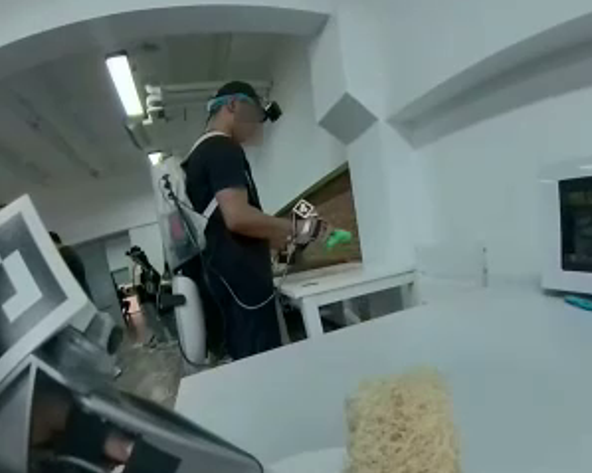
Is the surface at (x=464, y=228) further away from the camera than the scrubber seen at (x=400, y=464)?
yes

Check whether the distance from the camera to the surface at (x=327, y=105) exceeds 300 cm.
no

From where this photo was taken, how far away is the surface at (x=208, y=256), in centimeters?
~116.8 cm

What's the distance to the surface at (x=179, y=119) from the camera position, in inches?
~176.7 in

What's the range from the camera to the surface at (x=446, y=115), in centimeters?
~127.5 cm

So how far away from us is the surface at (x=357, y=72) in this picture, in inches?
~58.2 in

